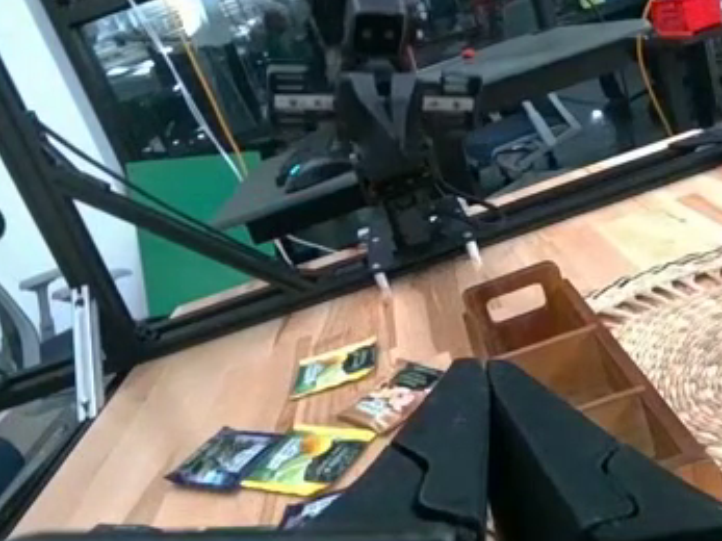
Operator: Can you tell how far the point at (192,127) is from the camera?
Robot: ~4.148 metres
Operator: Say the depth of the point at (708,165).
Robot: ~0.728 metres
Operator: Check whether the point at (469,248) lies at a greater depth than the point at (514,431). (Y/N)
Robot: Y
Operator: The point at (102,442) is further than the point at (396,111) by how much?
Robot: ~0.102 metres
